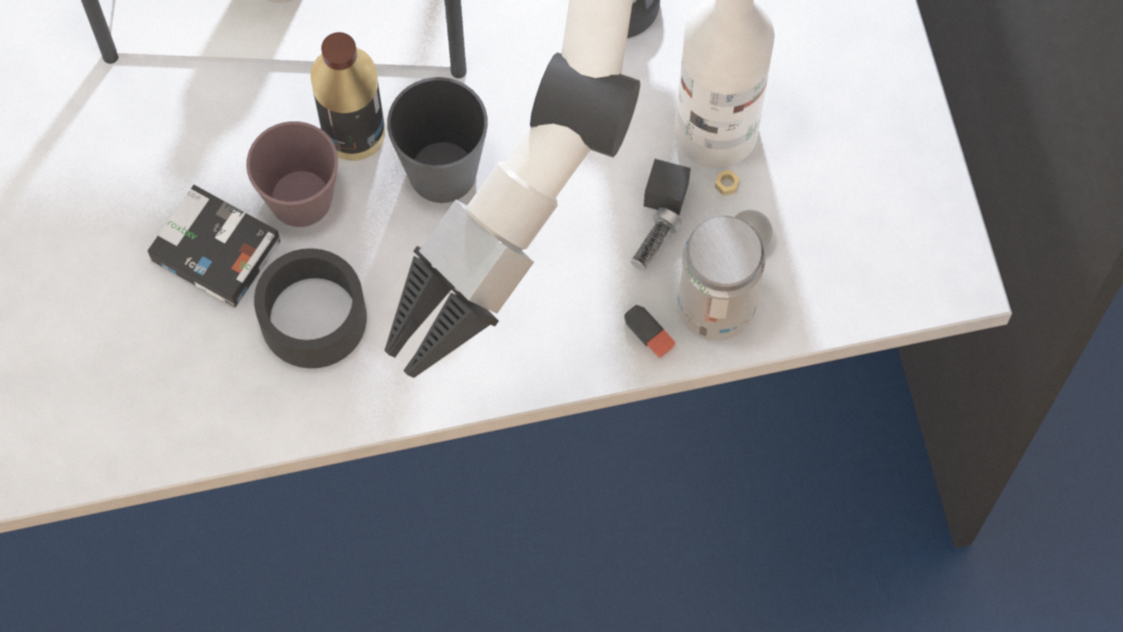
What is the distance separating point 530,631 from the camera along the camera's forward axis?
9.401ft

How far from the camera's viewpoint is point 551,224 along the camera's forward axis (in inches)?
86.48

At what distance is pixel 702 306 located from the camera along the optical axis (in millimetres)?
2087

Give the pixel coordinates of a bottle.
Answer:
(348, 97)

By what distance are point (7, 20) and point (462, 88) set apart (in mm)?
453

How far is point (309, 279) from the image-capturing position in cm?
217.8

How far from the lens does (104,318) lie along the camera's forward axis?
85.21 inches

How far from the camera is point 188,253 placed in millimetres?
2158

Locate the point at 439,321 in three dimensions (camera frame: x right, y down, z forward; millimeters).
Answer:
(-91, 4, 1830)

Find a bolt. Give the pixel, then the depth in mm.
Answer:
(656, 237), 2173 mm

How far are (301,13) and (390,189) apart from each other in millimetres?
194

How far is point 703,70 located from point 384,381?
15.36 inches

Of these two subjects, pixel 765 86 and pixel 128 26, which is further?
pixel 128 26

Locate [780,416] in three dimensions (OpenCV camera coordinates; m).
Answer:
(0.265, 0.121, 2.961)

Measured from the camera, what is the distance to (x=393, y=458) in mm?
2941

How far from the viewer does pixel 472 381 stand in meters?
2.143

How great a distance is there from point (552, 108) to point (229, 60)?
1.813ft

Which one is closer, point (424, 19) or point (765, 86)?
point (765, 86)
